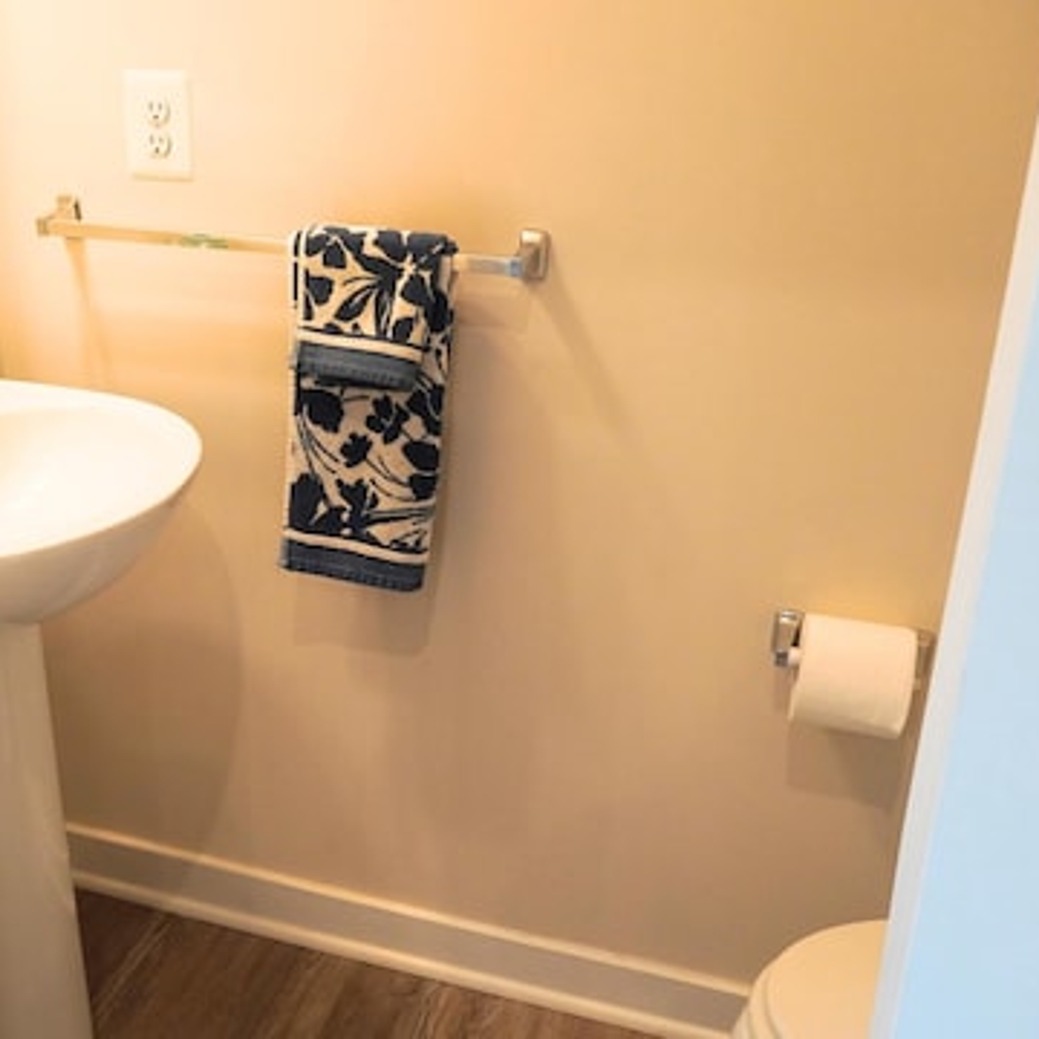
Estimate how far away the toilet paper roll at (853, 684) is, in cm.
153.3
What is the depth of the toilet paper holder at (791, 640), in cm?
161.8
